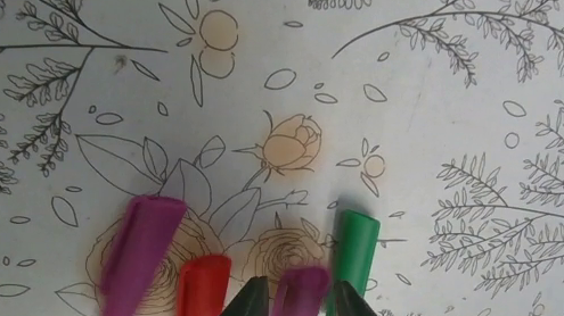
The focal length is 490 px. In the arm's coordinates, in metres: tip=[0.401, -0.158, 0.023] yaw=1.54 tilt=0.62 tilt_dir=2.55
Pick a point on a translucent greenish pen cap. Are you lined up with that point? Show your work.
Translucent greenish pen cap: at (357, 240)
Where the gripper would land if it went straight down: (289, 271)
Error right in the image ≈ 0.022 m
Error up in the image ≈ 0.011 m
Image right, in the arm's axes = (cos(yaw), sin(yaw)) = (cos(1.54), sin(1.54)) = (0.031, 1.000)
Image up, in the arm's axes = (-sin(yaw), cos(yaw)) = (-1.000, 0.031)
Move = error right * image right + error up * image up = 0.022 * (0.031, 1.000) + 0.011 * (-1.000, 0.031) = (-0.010, 0.022) m
Goal = tip + move = (0.401, -0.158) + (-0.010, 0.022) = (0.391, -0.136) m
Distance to move = sqrt((-0.010)^2 + 0.022^2) = 0.024 m
Lined up (within 0.02 m)? 0.024 >= 0.02, so no
